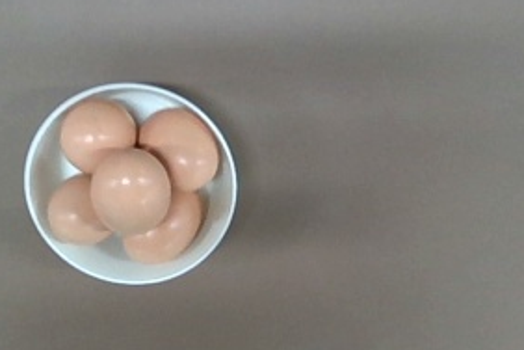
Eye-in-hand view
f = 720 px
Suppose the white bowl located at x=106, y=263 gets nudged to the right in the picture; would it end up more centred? yes
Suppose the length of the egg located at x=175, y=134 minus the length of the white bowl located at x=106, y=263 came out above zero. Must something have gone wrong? yes
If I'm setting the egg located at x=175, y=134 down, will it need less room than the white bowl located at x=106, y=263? yes
